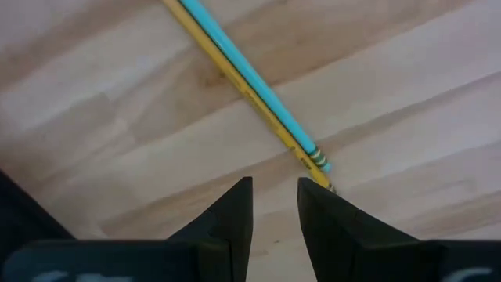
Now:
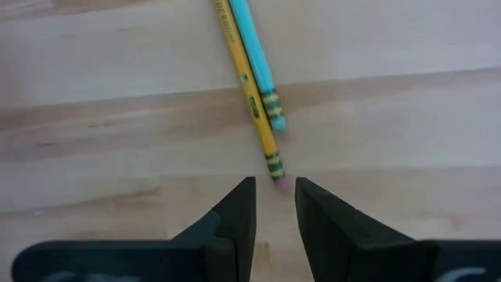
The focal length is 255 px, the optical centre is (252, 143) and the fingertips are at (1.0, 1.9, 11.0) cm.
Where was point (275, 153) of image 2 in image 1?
[329, 185]
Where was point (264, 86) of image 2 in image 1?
[309, 149]
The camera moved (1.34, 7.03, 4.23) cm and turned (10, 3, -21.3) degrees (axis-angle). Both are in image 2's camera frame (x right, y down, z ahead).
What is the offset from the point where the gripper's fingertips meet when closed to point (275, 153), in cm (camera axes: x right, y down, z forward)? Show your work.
In image 1: (329, 185)
Lens distortion: small
With the camera's turn undone = (329, 185) rotated by (-10, -3, 21.3) degrees = (289, 255)
Parallax in y = 255 - 153 = 102 px
Pixels from centre = 255 - 143 = 112 px
Depth = (focal length * move down - pixels from centre * move ahead) / parallax = (255 * 7.03 - 112 * 4.23) / 102 = (1792.65 - 473.76) / 102 = 1318.89 / 102 = 12.9 cm
Right of the camera = (x - centre x) * depth / focal length = (275 - 252) * 12.9 / 255 = 1.2 cm
Down from the camera = (y - centre y) * depth / focal length = (153 - 143) * 12.9 / 255 = 0.5 cm
From the fingertips = (right, down, depth) - fingertips = (1.2, 0.5, 12.9) - (1.0, 1.9, 11.0) = (0.2, -1.4, 1.9) cm
Between the fingers? no
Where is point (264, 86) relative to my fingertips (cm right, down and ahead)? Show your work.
In image 1: (309, 149)
Lens distortion: small
With the camera's turn undone = (309, 149) rotated by (-10, -3, 21.3) degrees = (282, 211)
Parallax in y = 211 - 86 = 125 px
Pixels from centre = 211 - 143 = 68 px
Depth = (focal length * move down - pixels from centre * move ahead) / parallax = (255 * 7.03 - 68 * 4.23) / 125 = (1792.65 - 287.64) / 125 = 1505.01 / 125 = 12.0 cm
Right of the camera = (x - centre x) * depth / focal length = (264 - 252) * 12.0 / 255 = 0.6 cm
Down from the camera = (y - centre y) * depth / focal length = (86 - 143) * 12.0 / 255 = -2.7 cm
From the fingertips = (right, down, depth) - fingertips = (0.6, -2.7, 12.0) - (1.0, 1.9, 11.0) = (-0.4, -4.6, 1.0) cm
Between the fingers? no
